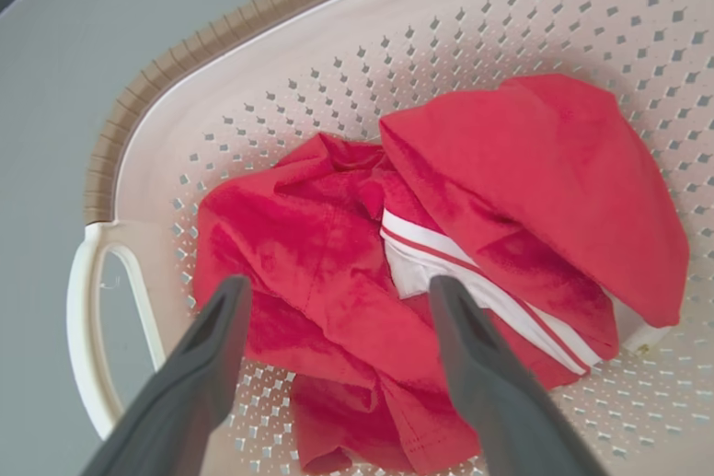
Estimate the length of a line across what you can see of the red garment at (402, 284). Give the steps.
Actual size ~ 19.2 cm
Edges: (276, 365), (636, 137)
Apparent size = sqrt((636 - 276)**2 + (365 - 137)**2) = 426 px
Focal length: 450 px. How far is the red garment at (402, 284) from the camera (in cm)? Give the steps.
Depth = focal length * actual size / apparent size = 450 * 19.2 / 426 = 20.3 cm
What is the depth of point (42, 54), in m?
0.35
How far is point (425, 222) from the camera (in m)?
0.20
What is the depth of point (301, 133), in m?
0.24
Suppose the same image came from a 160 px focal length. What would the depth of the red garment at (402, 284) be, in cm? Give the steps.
Depth = focal length * actual size / apparent size = 160 * 19.2 / 426 = 7.2 cm
